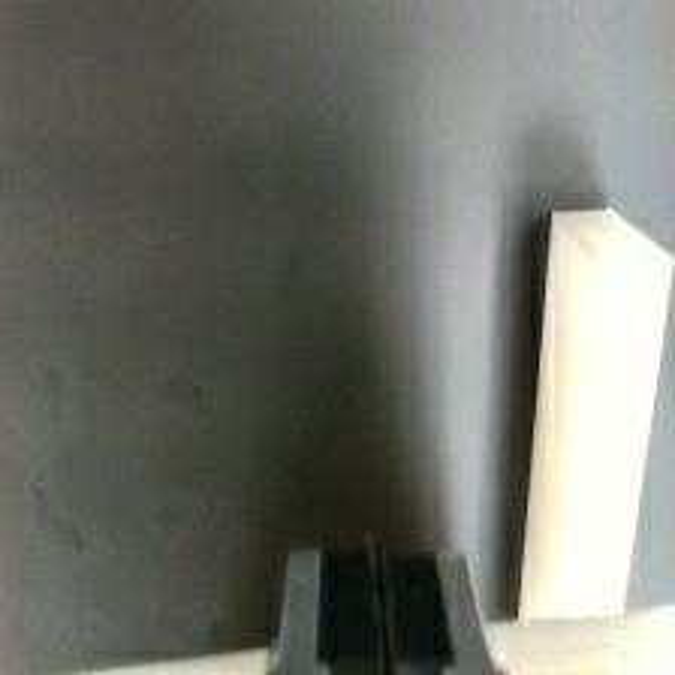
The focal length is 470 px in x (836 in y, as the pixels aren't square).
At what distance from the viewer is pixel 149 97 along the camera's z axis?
142mm

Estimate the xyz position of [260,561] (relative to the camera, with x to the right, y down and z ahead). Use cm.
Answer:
(-3.1, 4.9, 18.1)

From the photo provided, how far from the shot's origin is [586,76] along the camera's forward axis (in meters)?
0.151

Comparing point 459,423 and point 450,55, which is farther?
point 459,423

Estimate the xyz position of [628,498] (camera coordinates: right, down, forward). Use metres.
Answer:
(0.090, 0.029, 0.150)

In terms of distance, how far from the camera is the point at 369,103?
14.7 cm

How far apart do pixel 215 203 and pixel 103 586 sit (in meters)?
0.094

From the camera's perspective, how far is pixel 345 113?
147mm

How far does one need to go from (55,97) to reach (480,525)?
166mm

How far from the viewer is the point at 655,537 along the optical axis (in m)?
0.194

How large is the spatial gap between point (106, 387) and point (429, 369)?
0.110 meters

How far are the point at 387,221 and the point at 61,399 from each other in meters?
0.114

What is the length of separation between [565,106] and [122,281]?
5.71 inches

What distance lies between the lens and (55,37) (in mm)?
136

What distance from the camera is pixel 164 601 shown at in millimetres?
181

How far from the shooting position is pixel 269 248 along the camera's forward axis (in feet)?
0.508

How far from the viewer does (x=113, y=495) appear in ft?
0.556

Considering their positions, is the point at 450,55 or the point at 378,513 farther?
the point at 378,513

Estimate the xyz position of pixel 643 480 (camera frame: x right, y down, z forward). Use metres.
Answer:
(0.118, 0.033, 0.187)

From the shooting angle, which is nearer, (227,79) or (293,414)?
(227,79)

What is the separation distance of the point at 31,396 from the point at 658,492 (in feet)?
0.760
